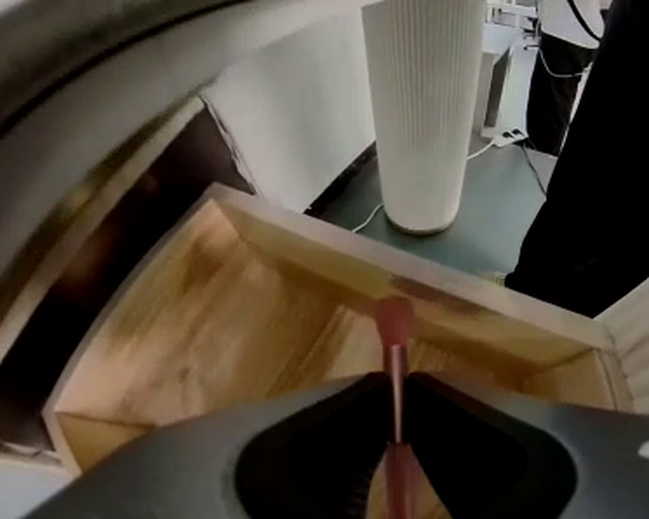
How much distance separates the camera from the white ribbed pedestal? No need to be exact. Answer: 536 millimeters
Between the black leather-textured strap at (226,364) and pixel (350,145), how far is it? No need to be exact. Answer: Not in this picture
